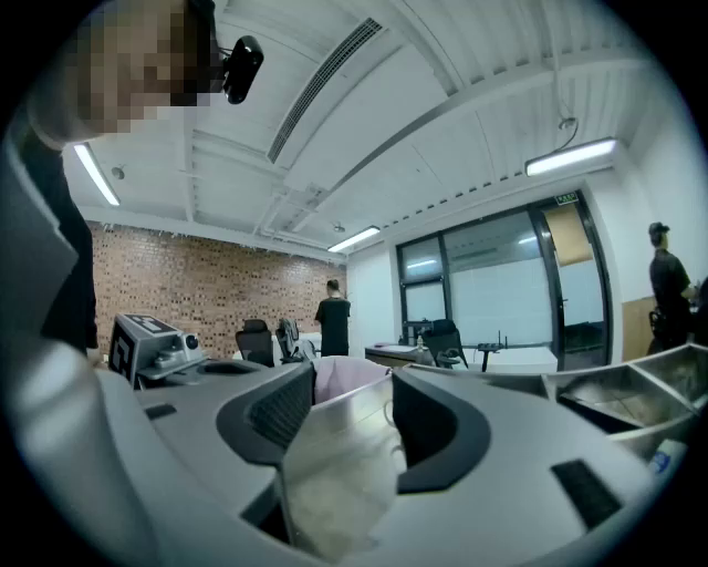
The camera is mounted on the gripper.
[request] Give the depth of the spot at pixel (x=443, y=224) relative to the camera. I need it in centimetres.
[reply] 275.8 centimetres.
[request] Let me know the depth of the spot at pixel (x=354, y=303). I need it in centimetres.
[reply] 403.9 centimetres.
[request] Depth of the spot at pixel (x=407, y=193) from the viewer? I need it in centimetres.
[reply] 228.6 centimetres.
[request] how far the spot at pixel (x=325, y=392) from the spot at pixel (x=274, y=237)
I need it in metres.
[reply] 3.213 metres.
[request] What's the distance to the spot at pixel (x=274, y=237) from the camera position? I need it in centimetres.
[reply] 308.8 centimetres.
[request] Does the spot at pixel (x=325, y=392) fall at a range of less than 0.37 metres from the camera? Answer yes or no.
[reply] No.
